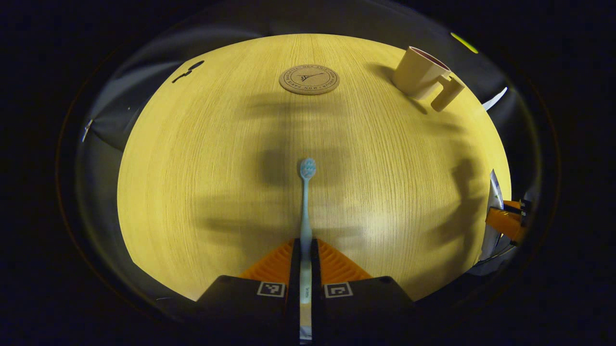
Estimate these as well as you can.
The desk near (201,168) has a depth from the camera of 6.2 inches.
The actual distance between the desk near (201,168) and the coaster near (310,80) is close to 8.1 inches.
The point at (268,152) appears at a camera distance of 6.4 inches.
